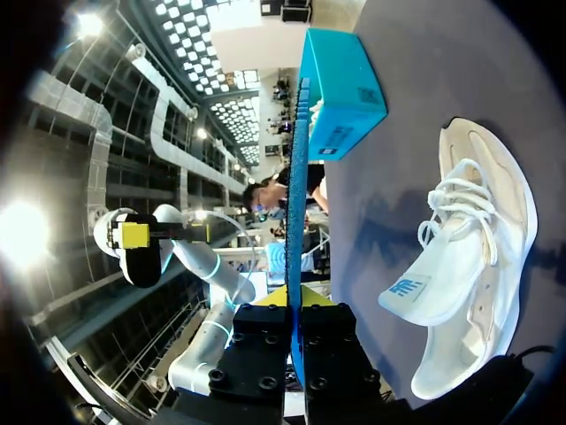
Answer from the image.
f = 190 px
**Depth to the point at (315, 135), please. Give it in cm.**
42.9 cm.

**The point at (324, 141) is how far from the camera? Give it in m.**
0.470 m.

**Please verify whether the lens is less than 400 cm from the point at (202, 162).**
No.

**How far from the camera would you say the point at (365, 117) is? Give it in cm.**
33.2 cm.

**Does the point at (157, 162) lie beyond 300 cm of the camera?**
Yes.

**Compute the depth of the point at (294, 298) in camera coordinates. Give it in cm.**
9.0 cm.

